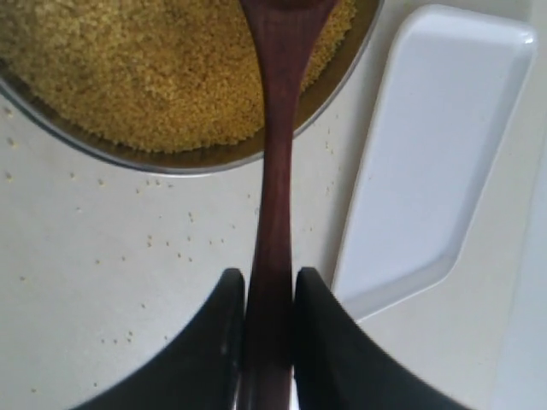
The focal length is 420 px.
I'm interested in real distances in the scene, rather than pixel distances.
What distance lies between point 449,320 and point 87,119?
55.7 centimetres

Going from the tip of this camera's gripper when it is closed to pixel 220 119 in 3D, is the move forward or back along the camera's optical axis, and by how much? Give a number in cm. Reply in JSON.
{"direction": "forward", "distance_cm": 3.3}

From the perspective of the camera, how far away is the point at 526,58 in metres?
0.368

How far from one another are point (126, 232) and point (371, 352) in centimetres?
16.2

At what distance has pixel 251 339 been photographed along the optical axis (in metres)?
0.098

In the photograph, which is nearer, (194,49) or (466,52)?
(194,49)

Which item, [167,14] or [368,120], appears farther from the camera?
[368,120]

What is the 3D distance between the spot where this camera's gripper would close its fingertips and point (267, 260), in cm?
2.4

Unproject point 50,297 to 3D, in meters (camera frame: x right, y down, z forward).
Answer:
(-0.105, 0.053, 0.201)

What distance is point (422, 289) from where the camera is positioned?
1.433 feet

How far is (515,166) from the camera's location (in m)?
0.481

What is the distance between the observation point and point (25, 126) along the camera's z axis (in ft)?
0.542

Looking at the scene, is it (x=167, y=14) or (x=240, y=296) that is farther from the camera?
(x=167, y=14)

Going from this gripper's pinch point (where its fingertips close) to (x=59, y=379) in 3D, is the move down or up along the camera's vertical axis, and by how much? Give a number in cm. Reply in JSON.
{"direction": "down", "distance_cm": 7.0}

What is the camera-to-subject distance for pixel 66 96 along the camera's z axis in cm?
12.2

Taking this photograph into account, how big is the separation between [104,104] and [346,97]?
6.91 inches

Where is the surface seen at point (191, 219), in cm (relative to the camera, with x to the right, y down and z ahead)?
(-4.4, 1.8, 23.2)

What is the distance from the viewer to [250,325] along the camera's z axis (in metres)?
0.099

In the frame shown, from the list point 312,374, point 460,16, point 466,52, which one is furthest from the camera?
point 466,52

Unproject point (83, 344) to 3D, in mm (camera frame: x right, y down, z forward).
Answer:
(-99, 83, 223)

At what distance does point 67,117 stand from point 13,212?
3.01 inches

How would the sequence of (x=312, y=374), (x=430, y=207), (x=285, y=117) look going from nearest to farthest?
(x=312, y=374) < (x=285, y=117) < (x=430, y=207)

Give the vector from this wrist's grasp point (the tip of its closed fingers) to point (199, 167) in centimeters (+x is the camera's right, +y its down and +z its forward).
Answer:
(-2.4, -3.8, 2.2)

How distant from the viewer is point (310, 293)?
0.100 meters

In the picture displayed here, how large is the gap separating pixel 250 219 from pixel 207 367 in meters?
0.190

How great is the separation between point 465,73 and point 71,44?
1.007ft

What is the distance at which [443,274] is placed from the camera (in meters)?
0.454
